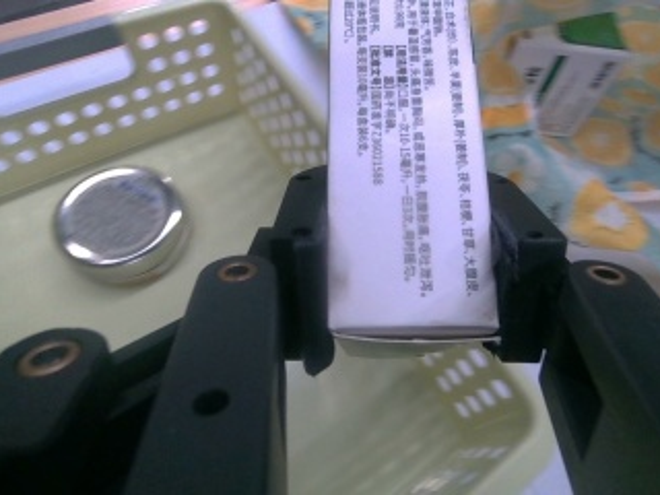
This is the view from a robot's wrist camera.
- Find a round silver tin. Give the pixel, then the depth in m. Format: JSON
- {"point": [122, 223], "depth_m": 0.258}
